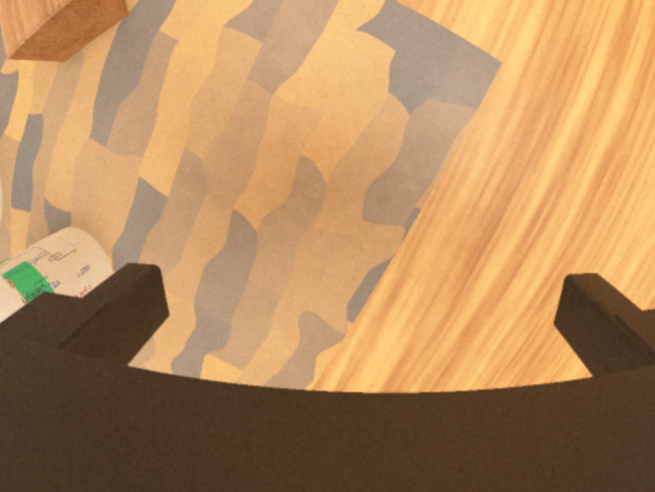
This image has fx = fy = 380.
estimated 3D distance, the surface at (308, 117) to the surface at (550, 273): 5 inches
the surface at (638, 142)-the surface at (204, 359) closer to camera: the surface at (638, 142)
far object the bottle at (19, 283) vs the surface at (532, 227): the surface at (532, 227)
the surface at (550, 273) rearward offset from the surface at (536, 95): 1 inch
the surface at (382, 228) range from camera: 6 inches
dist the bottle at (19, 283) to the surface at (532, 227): 9 inches
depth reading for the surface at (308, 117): 6 inches
